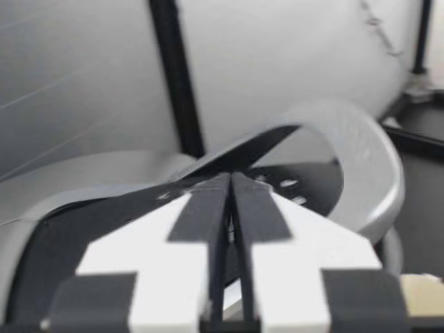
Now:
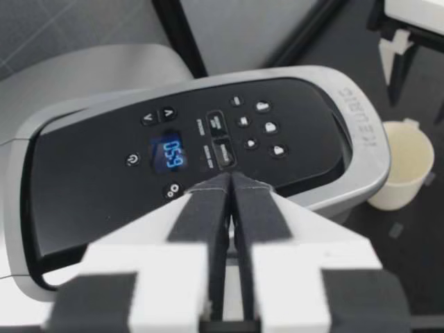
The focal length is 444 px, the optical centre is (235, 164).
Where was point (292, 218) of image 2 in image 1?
on the gripper
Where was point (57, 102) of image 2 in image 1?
[73, 190]
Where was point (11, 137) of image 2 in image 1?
[15, 218]
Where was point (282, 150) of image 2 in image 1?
hidden
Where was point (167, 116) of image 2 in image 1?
hidden
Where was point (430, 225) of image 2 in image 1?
out of view
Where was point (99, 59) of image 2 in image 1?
[123, 159]
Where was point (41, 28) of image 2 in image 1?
[68, 137]
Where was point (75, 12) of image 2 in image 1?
[102, 129]
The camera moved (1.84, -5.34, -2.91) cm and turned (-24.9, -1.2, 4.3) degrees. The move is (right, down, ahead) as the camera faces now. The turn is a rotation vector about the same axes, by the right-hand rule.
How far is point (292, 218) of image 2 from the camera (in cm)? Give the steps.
In image 1: it moves with the camera, so can't triangulate
Depth by eye ≈ 8.3 cm
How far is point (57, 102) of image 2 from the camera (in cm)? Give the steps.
In image 1: (73, 190)
Lens distortion: small
Corrected for the turn = (73, 190) rotated by (24.9, 1.2, -4.3) degrees = (68, 3)
Parallax in y = 3 - 102 = -99 px
Pixels from centre = 3 - 164 = -161 px
Depth = (focal length · move down - pixels from centre · move ahead) / parallax = (444 · (-5.34) - (-161) · (-2.91)) / (-99) = (-2370.96 - 468.51) / (-99) = -2839.47 / (-99) = 28.7 cm
